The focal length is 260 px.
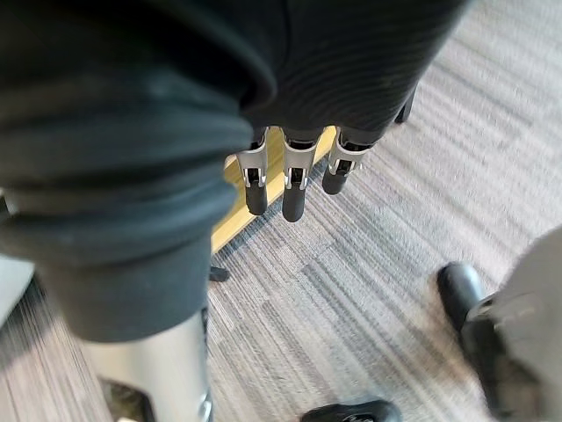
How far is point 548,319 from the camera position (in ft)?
0.66

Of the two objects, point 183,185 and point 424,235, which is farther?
point 424,235

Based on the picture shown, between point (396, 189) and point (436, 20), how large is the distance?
543 millimetres

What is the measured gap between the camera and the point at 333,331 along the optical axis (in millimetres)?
517

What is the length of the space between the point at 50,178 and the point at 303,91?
54 millimetres

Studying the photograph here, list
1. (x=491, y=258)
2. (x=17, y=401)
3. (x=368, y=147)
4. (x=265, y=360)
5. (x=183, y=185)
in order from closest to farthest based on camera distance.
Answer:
(x=183, y=185), (x=368, y=147), (x=491, y=258), (x=265, y=360), (x=17, y=401)

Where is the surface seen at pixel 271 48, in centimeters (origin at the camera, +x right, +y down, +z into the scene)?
(0.0, -3.2, 4.9)

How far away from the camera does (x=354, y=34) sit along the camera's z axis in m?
0.05

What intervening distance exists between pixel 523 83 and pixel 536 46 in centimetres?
9.6

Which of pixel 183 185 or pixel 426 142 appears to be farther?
pixel 426 142

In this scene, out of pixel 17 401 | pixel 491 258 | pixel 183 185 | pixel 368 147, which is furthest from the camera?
pixel 17 401

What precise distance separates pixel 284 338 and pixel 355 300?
6.40 inches

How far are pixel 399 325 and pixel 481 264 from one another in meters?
0.18

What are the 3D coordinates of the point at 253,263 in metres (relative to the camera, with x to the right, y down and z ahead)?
(-0.046, 0.096, 0.598)

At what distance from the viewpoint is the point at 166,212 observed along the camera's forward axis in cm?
5.2

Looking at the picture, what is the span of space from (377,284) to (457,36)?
56.7 centimetres

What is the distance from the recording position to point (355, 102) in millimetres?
67

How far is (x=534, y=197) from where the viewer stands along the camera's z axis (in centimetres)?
46.7

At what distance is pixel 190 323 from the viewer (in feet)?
0.20

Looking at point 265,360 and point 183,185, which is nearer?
point 183,185

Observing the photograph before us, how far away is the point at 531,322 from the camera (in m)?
0.21

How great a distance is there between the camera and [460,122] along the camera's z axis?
532mm

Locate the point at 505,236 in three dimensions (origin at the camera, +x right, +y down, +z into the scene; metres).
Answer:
(0.413, 0.027, 0.468)
